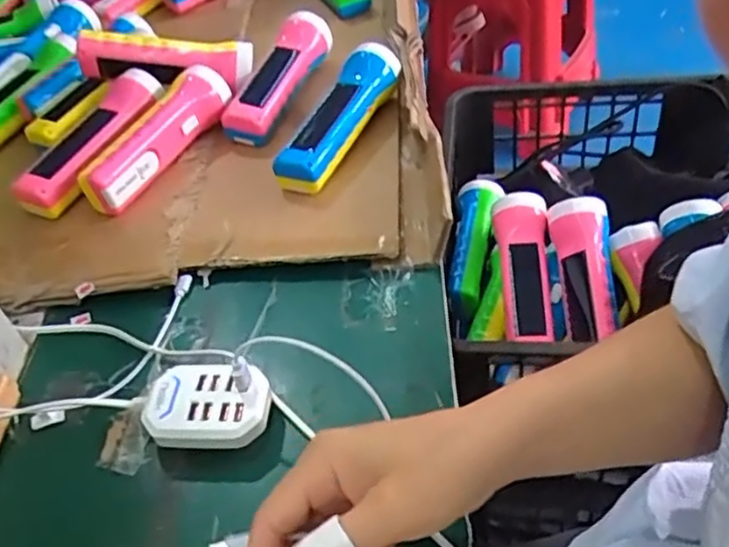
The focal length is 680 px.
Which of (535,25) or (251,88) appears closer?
(251,88)

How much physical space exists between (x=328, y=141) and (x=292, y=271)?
0.123 metres

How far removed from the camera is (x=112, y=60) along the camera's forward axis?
2.090ft

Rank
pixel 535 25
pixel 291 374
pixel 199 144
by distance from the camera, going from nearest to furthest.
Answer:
pixel 291 374, pixel 199 144, pixel 535 25

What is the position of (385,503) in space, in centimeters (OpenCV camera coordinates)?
(0.9, 9.7, 28.4)

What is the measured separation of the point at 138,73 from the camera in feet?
2.096

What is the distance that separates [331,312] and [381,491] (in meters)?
0.215

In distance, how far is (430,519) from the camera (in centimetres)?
28.8

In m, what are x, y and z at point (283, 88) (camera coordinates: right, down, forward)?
(-0.077, -0.174, 0.639)

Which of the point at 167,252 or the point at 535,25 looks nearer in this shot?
the point at 167,252

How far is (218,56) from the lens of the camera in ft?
2.111

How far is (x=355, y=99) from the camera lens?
0.579m

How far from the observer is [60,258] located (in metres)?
0.525

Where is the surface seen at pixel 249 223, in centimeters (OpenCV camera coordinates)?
(-9.4, -4.1, 55.4)

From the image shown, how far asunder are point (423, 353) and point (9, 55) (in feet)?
1.965

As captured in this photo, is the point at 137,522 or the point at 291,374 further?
the point at 291,374

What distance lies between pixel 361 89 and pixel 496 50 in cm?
155.0

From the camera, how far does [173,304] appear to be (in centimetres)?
49.7

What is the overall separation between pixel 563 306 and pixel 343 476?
1.207 feet

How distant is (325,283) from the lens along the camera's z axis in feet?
1.636

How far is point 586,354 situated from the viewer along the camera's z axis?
0.371 m

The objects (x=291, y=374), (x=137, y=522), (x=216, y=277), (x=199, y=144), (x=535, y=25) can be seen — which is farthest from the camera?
(x=535, y=25)

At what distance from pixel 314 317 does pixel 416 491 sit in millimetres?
219
